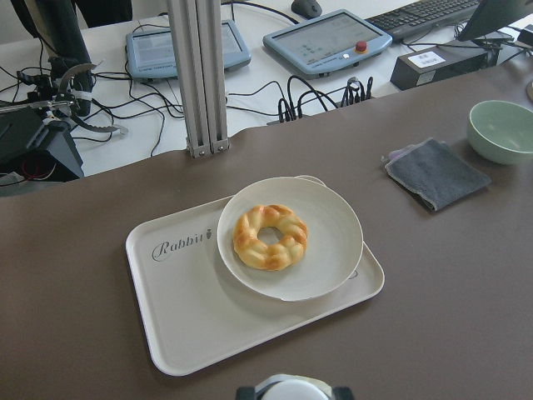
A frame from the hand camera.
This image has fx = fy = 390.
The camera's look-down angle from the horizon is 49°.
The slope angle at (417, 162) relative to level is 4°.
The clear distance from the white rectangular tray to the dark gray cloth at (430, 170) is 151 millimetres.
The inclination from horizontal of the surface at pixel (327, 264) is 1°.
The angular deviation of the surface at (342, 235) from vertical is 64°.
